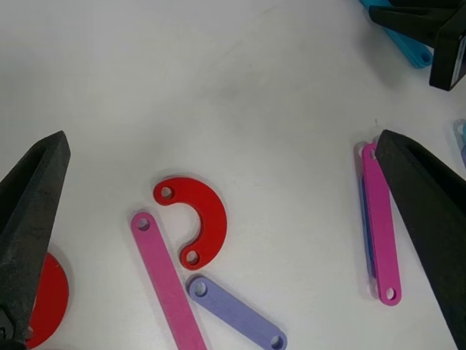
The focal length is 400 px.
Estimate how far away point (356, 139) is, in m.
0.339
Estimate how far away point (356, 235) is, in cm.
32.6
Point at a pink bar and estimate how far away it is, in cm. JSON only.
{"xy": [378, 192], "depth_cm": 32.4}
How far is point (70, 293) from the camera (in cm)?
27.2
